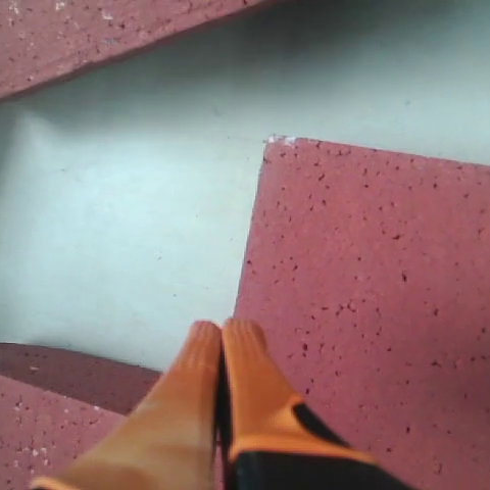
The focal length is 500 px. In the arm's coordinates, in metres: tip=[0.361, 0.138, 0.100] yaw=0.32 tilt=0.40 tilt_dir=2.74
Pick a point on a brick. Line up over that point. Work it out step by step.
Brick: pixel (398, 273)
Going straight down, the gripper lands at: (277, 295)
Offset right in the image ≈ 0.042 m
Offset up in the image ≈ 0.011 m
Image right, in the arm's axes = (cos(yaw), sin(yaw)) = (cos(0.32), sin(0.32)) = (0.949, 0.315)
Image up, in the arm's axes = (-sin(yaw), cos(yaw)) = (-0.315, 0.949)
Move = offset right × image right + offset up × image up = 0.042 × (0.949, 0.315) + 0.011 × (-0.315, 0.949) = (0.036, 0.024) m
Goal = tip + move = (0.361, 0.138) + (0.036, 0.024) = (0.397, 0.162) m
Distance to move = √(0.036² + 0.024²) = 0.043 m
Lined up to begin with (within 0.02 m)? 0.043 ≥ 0.02, so no
